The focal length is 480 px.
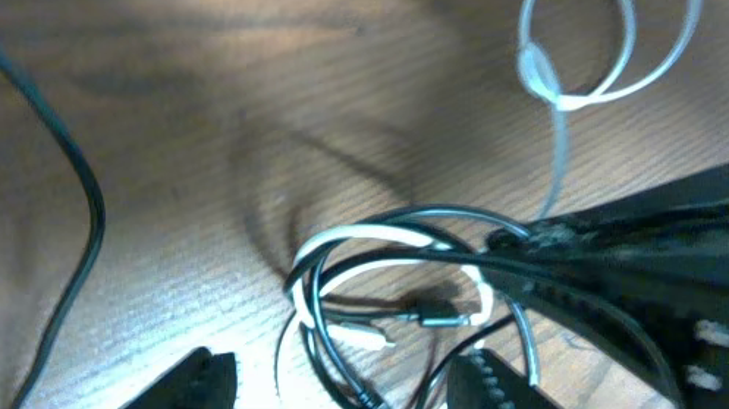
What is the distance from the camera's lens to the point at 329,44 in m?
0.195

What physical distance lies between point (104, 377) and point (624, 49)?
299mm

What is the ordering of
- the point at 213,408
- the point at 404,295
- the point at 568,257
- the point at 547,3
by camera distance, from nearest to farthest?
the point at 213,408 < the point at 568,257 < the point at 404,295 < the point at 547,3

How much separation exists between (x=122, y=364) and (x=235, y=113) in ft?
0.318

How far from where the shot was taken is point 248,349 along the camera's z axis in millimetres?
176

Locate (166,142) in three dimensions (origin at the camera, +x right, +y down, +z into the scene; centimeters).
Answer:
(-7.1, -2.2, 16.7)

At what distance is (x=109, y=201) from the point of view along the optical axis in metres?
0.158

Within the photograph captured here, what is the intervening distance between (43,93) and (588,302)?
18.0 cm

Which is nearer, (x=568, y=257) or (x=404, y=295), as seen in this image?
(x=568, y=257)

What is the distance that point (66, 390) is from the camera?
0.150 meters

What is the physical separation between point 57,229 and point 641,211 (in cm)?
17.4

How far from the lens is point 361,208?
199 mm

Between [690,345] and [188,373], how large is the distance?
0.113 meters

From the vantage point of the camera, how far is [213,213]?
0.566 ft

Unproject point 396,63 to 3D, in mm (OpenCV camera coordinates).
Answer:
(14, -61, 209)

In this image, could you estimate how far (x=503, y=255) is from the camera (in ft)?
0.474

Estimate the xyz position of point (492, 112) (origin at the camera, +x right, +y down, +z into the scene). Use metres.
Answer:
(0.061, -0.044, 0.231)

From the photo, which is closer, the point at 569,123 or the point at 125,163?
the point at 125,163

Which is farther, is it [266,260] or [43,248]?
[266,260]

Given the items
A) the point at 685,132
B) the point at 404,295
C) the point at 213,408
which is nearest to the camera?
the point at 213,408

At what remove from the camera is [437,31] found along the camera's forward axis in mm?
219

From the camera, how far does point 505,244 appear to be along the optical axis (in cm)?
14.9
